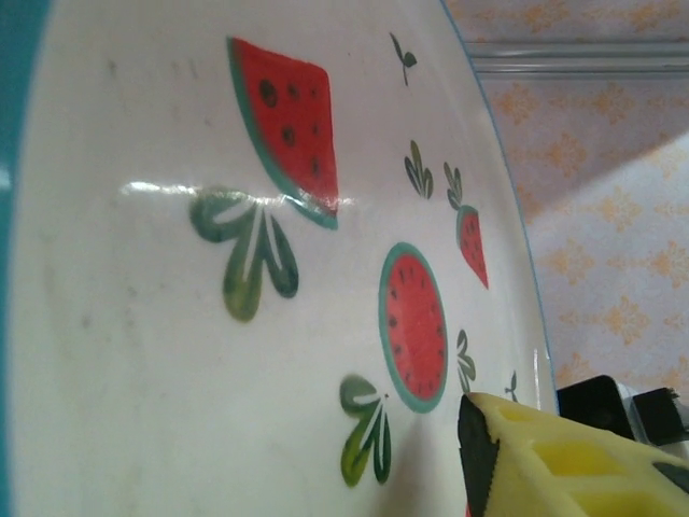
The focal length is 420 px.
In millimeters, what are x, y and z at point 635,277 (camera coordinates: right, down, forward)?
(372, 22, 526)

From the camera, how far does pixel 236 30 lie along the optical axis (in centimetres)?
7.7

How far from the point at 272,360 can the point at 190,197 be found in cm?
3.0

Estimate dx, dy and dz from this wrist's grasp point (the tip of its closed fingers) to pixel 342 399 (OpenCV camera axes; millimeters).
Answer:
(0, -7, -11)

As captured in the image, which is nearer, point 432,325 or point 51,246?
point 51,246

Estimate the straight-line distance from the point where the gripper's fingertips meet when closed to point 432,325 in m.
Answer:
0.036

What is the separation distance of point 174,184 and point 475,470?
72mm

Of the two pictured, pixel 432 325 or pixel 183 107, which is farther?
pixel 432 325

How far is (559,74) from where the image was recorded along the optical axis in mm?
554

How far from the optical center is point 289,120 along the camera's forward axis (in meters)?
0.084

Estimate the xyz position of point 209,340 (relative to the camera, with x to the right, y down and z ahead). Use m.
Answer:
(-0.019, 0.012, 0.063)

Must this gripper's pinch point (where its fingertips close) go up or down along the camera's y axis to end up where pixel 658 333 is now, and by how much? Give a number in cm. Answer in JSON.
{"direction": "down", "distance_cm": 5.6}

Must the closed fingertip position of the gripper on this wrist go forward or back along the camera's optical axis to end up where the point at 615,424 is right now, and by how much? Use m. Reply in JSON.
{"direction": "forward", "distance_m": 0.113}

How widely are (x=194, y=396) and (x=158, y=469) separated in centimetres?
1.0

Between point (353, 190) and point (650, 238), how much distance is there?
1.915 ft

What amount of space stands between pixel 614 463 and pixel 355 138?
0.266 feet

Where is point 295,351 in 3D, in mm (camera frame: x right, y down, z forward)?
(-8, 17, 76)

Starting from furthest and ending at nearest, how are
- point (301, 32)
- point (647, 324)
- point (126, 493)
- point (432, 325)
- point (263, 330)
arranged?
point (647, 324)
point (432, 325)
point (301, 32)
point (263, 330)
point (126, 493)

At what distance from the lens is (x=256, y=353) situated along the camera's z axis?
0.070 meters

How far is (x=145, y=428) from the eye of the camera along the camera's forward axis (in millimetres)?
52

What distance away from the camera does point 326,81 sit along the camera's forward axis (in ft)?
0.318

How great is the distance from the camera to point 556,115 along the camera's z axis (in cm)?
55.7

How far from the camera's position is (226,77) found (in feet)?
0.242

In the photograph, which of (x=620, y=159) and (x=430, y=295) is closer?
(x=430, y=295)

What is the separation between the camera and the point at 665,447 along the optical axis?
0.193 metres

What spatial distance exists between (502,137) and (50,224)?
23.13 inches

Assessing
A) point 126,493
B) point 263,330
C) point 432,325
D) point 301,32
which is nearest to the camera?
point 126,493
